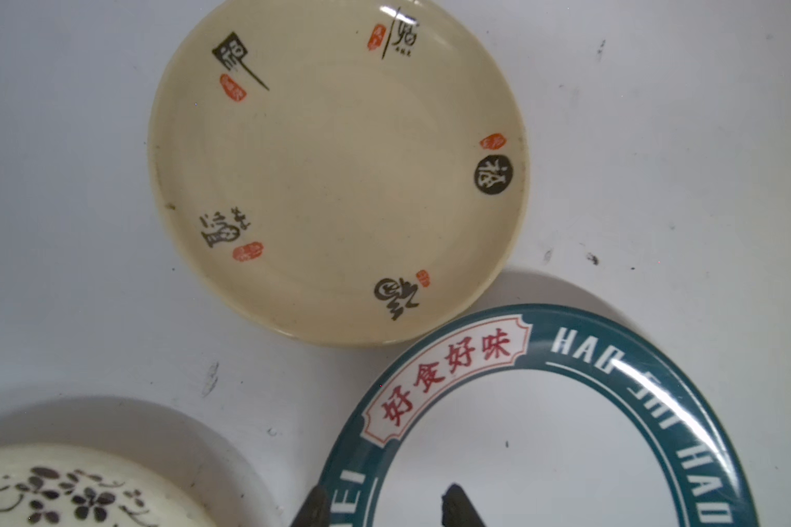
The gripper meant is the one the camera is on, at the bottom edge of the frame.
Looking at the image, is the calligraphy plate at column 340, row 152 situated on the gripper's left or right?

Left.

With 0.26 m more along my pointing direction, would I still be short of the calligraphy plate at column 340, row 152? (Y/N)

N.

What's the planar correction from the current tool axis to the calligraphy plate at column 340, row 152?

Left by 0.020 m and up by 0.074 m.

